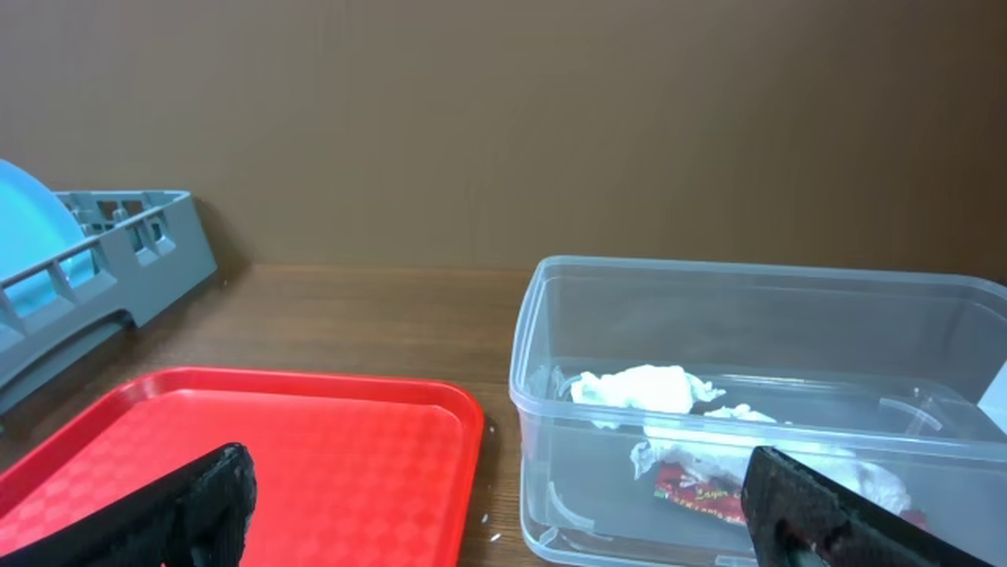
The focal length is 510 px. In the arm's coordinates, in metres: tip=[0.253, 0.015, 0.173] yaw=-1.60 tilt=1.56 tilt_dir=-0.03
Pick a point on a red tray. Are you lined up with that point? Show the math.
Red tray: at (362, 443)
Spot straight below the gripper: below the image
Offset right in the image ≈ -0.099 m
Offset up in the image ≈ 0.207 m
Image right, in the arm's axes = (cos(yaw), sin(yaw)) = (cos(-1.60), sin(-1.60)) = (-0.029, -1.000)
Image up, in the arm's axes = (-sin(yaw), cos(yaw)) = (1.000, -0.029)
Move = offset right * image right + offset up * image up = -0.099 * (-0.029, -1.000) + 0.207 * (1.000, -0.029) = (0.210, 0.093) m
Goal = tip + move = (0.253, 0.015) + (0.210, 0.093) = (0.463, 0.108) m
Distance to move = sqrt(0.210^2 + 0.093^2) = 0.230 m
Lined up (within 0.02 m)? 0.230 >= 0.02, so no
